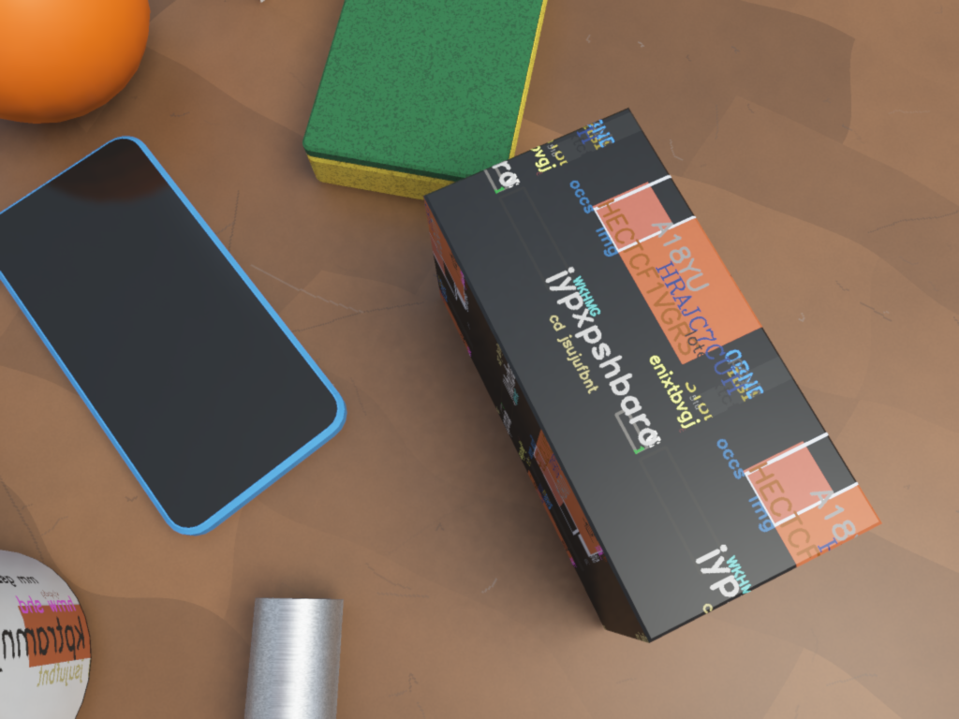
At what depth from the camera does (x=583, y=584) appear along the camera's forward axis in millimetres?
255

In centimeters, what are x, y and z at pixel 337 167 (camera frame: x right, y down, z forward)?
(-5.1, -6.9, 28.6)

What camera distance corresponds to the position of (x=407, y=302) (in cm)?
28.8

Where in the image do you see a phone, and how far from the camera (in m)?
(164,336), 0.277 m

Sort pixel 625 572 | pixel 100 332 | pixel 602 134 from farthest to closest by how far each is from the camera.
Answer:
pixel 100 332
pixel 602 134
pixel 625 572

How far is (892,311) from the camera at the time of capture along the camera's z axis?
0.284 m

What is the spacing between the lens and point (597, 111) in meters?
0.309

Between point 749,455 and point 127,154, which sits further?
point 127,154

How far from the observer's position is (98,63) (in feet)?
0.893

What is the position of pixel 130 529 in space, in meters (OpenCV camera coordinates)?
(-0.116, 0.057, 0.267)

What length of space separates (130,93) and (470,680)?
0.253 metres

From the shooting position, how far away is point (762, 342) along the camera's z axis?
0.202 meters

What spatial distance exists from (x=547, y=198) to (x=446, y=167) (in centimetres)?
7.1

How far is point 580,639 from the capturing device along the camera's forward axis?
25.5cm

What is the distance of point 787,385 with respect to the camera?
0.652 feet

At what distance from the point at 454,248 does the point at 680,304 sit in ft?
0.198

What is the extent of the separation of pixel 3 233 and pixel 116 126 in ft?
0.192

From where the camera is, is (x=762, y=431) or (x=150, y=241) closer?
(x=762, y=431)
